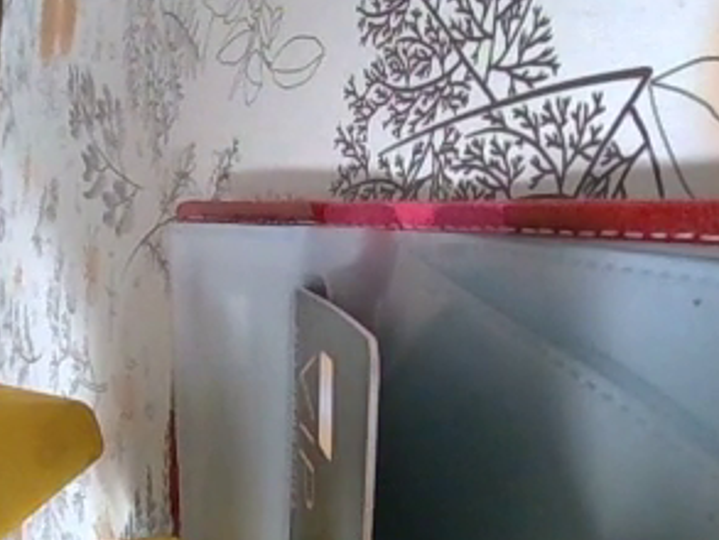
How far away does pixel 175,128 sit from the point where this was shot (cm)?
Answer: 21.8
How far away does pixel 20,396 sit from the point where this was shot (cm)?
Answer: 23.6
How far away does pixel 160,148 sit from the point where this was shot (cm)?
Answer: 22.7
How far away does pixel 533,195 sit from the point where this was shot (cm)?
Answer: 10.3
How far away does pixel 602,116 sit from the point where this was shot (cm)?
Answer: 9.4
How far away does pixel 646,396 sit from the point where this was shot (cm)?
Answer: 7.8
